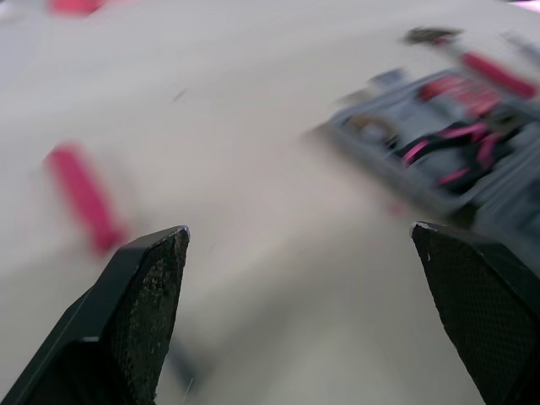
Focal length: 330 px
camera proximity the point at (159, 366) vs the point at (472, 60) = the point at (159, 366)
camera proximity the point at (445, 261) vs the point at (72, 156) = the point at (445, 261)
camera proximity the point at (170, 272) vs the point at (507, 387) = the point at (507, 387)
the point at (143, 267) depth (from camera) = 6.7 centimeters
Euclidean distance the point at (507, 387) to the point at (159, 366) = 7.2 centimeters
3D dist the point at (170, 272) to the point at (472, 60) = 45.7 centimeters
